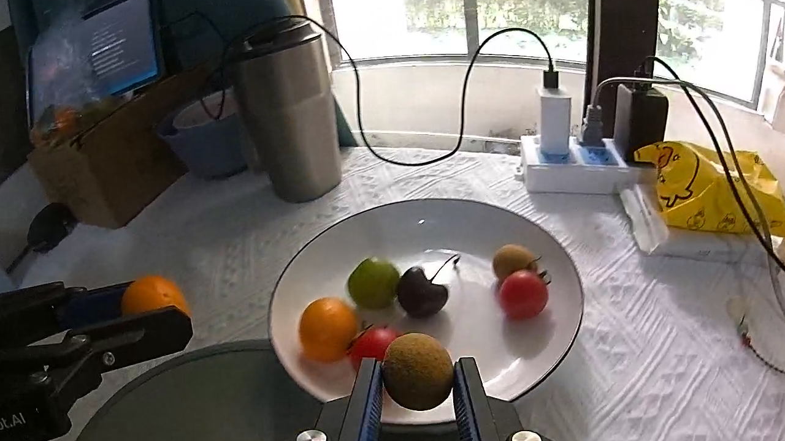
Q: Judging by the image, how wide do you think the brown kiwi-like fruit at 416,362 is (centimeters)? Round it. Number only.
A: 2
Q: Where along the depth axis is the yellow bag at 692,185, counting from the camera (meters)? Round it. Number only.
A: 0.21
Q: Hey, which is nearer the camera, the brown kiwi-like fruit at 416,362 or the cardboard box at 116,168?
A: brown kiwi-like fruit
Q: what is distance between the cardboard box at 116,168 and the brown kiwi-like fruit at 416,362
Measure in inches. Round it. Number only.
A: 18
